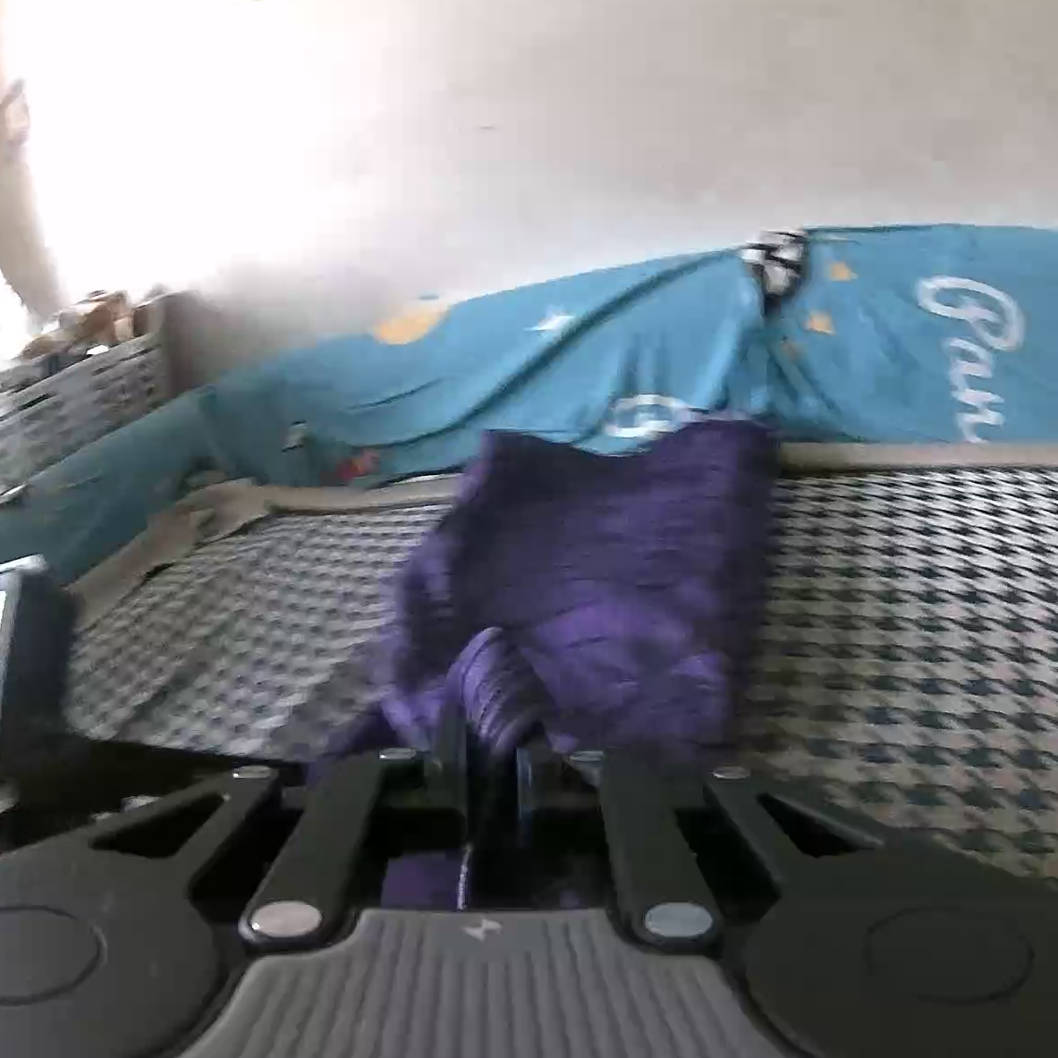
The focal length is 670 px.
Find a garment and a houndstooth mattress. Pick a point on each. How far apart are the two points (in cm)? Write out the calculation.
Garment: at (586, 594), depth: about 33.6 cm
Houndstooth mattress: at (973, 666), depth: about 22.1 cm
Offset across the image: about 15.5 cm
Depth offset = 33.6 - 22.1 = 11.5 cm
Straight-line distance = sqrt(offset across the image^2 + depth offset^2) = sqrt(15.5^2 + 11.5^2) = 19.3 cm
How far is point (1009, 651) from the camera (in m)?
0.218
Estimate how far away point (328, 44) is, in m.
0.600
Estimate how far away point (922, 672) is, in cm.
23.2
